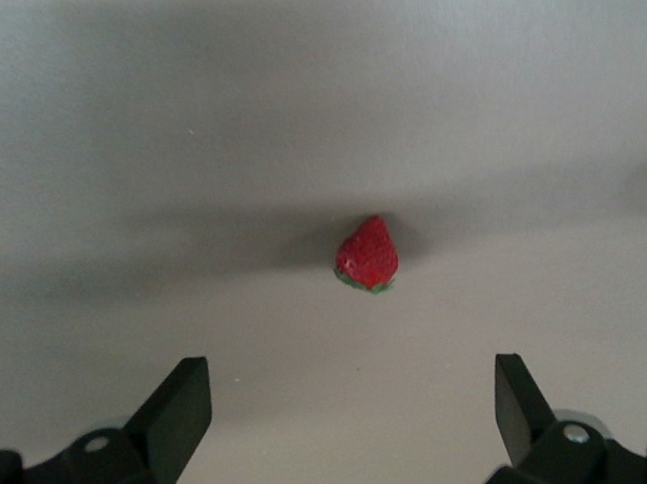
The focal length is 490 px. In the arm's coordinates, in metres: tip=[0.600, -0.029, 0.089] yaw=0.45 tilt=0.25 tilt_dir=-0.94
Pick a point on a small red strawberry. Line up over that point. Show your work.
Small red strawberry: pixel (366, 265)
Spot straight below the gripper: (353, 253)
Error right in the picture ≈ 0.006 m
Error up in the picture ≈ -0.005 m
Picture right, in the arm's axes = (cos(yaw), sin(yaw)) = (cos(0.45), sin(0.45)) = (0.900, 0.435)
Picture up, in the arm's axes = (-sin(yaw), cos(yaw)) = (-0.435, 0.900)
Move = error right × picture right + error up × picture up = 0.006 × (0.900, 0.435) + (-0.005) × (-0.435, 0.900) = (0.008, -0.002) m
Goal = tip + move = (0.600, -0.029) + (0.008, -0.002) = (0.608, -0.031) m
Distance to move = √(0.008² + (-0.002)²) = 0.008 m
Already lined up (within 0.02 m)? 0.008 < 0.02, so yes
